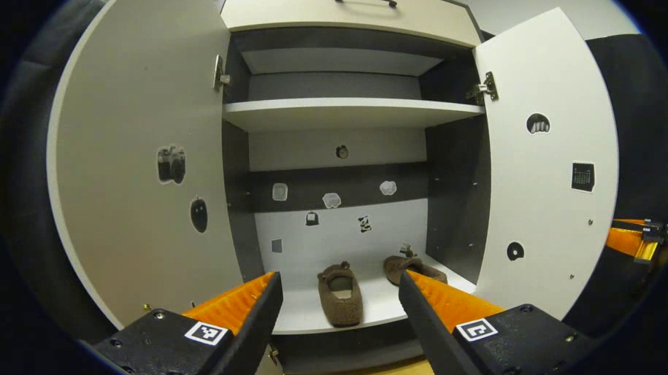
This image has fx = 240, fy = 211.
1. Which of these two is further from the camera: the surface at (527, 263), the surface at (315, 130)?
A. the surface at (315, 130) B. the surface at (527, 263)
A. the surface at (315, 130)
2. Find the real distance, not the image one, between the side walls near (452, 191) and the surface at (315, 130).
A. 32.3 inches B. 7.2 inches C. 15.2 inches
C. 15.2 inches
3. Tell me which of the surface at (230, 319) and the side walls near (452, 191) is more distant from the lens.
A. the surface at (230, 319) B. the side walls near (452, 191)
B. the side walls near (452, 191)
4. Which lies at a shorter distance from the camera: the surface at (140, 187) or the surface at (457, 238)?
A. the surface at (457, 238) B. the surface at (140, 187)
B. the surface at (140, 187)
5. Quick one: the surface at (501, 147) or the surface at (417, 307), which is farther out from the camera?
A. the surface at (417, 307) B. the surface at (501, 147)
B. the surface at (501, 147)
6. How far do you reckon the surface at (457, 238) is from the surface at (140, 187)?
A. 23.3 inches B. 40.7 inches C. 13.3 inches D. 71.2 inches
A. 23.3 inches
